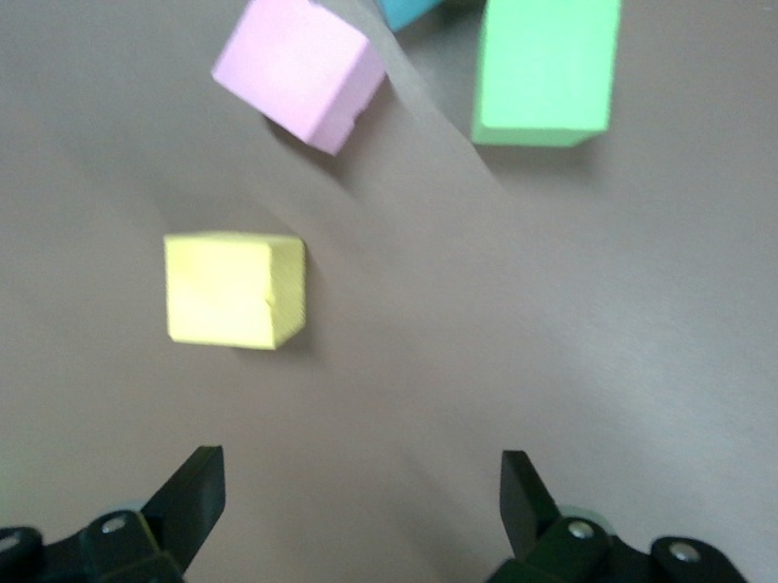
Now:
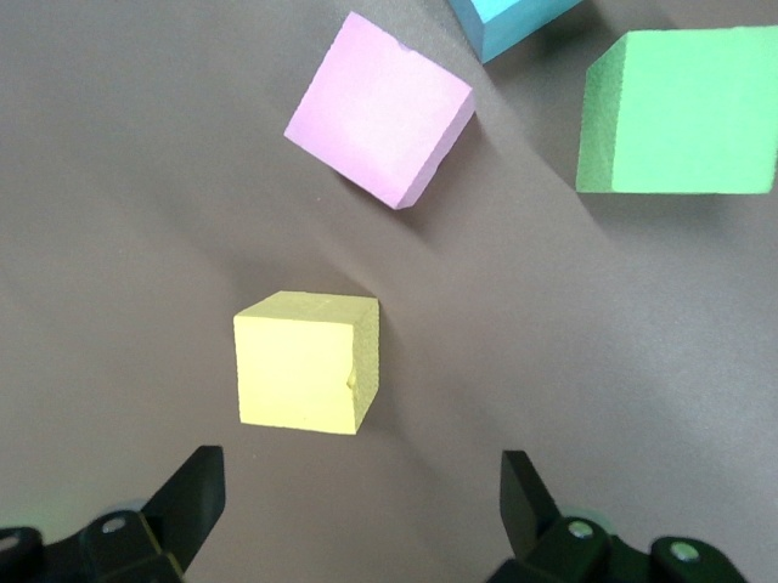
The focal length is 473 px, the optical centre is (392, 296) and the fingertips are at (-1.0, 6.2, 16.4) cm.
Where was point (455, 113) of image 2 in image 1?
[355, 61]
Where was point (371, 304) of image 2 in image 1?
[295, 241]
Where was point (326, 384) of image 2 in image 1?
[246, 300]
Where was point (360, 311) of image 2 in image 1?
[282, 241]
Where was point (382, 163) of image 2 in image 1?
[295, 100]
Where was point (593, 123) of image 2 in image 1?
[478, 78]
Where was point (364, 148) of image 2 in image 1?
[279, 87]
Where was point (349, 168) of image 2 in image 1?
[267, 104]
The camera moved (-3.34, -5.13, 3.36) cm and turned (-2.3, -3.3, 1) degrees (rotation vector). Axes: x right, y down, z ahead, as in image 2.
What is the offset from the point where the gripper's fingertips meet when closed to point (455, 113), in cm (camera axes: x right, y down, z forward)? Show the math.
Match in image 1: (355, 61)
Lens distortion: small
Corrected for the turn = (355, 61) rotated by (2.3, 3.3, -1) degrees = (377, 38)
Parallax in x = 377 − 455 = -78 px
Pixels from centre = 377 − 392 = -15 px
Depth = (focal length × move right − pixels from centre × move ahead) ÷ parallax = (473 × (-3.34) − (-15) × 3.36) ÷ (-78) = (-1579.82 − (-50.4)) ÷ (-78) = -1529.42 ÷ (-78) = 19.6 cm
Right of the camera = (x − centre x) × depth ÷ focal length = (455 − 392) × 19.6 ÷ 473 = 2.6 cm
Down from the camera = (y − centre y) × depth ÷ focal length = (113 − 296) × 19.6 ÷ 473 = -7.6 cm
From the fingertips = (right, down, depth) − fingertips = (2.6, -7.6, 19.6) − (-1.0, 6.2, 16.4) = (3.6, -13.8, 3.2) cm
Between the fingers? no
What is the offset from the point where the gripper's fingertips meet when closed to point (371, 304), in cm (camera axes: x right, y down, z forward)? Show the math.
Match in image 1: (295, 241)
Lens distortion: small
Corrected for the turn = (295, 241) rotated by (2.3, 3.3, -1) degrees = (322, 224)
Parallax in y = 224 − 304 = -80 px
Pixels from centre = 224 − 296 = -72 px
Depth = (focal length × move down − pixels from centre × move ahead) ÷ parallax = (473 × (-5.13) − (-72) × 3.36) ÷ (-80) = (-2426.49 − (-241.92)) ÷ (-80) = -2184.57 ÷ (-80) = 27.3 cm
Right of the camera = (x − centre x) × depth ÷ focal length = (371 − 392) × 27.3 ÷ 473 = -1.2 cm
Down from the camera = (y − centre y) × depth ÷ focal length = (304 − 296) × 27.3 ÷ 473 = 0.5 cm
From the fingertips = (right, down, depth) − fingertips = (-1.2, 0.5, 27.3) − (-1.0, 6.2, 16.4) = (-0.2, -5.7, 10.9) cm
Between the fingers? no
